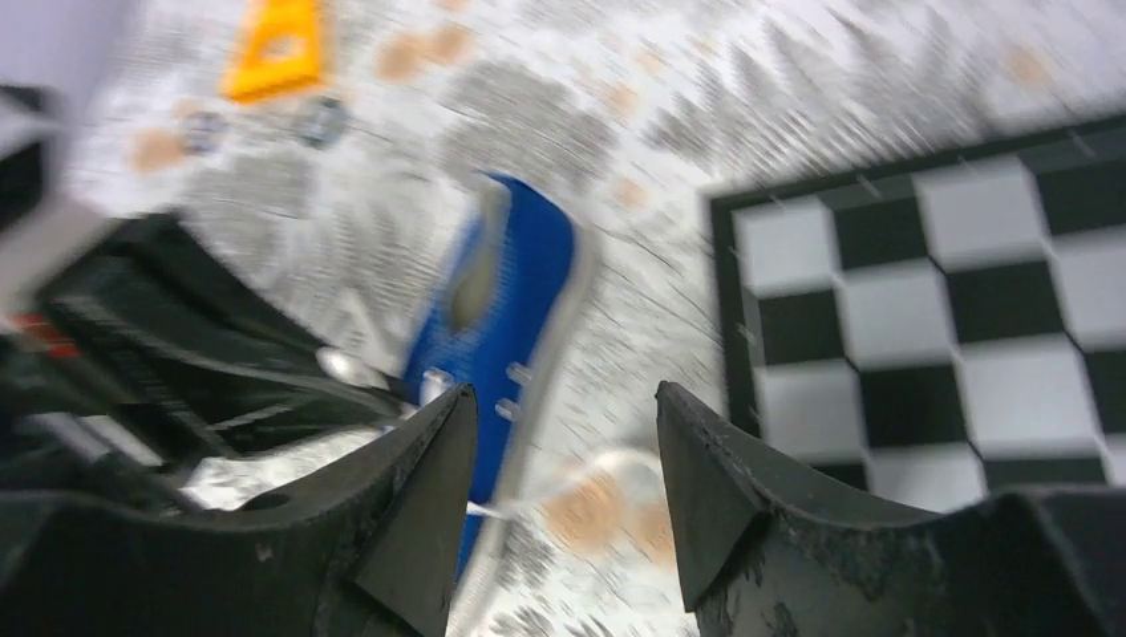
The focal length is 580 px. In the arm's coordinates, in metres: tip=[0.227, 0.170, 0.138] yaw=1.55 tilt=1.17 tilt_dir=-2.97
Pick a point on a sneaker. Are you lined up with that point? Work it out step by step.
Sneaker: at (511, 284)
Where the gripper would land if lowered straight down: (686, 429)
Error right in the image ≈ -0.059 m
Error up in the image ≈ 0.060 m
Image right, in the arm's axes = (cos(yaw), sin(yaw)) = (cos(1.55), sin(1.55)) = (0.021, 1.000)
Image up, in the arm's axes = (-sin(yaw), cos(yaw)) = (-1.000, 0.021)
Move = error right × image right + error up × image up = -0.059 × (0.021, 1.000) + 0.060 × (-1.000, 0.021) = (-0.061, -0.058) m
New position = tip + move = (0.227, 0.170) + (-0.061, -0.058) = (0.166, 0.112) m
Distance to move = √((-0.061)² + (-0.058)²) = 0.084 m
Lined up (within 0.02 m)? 0.084 ≥ 0.02, so no
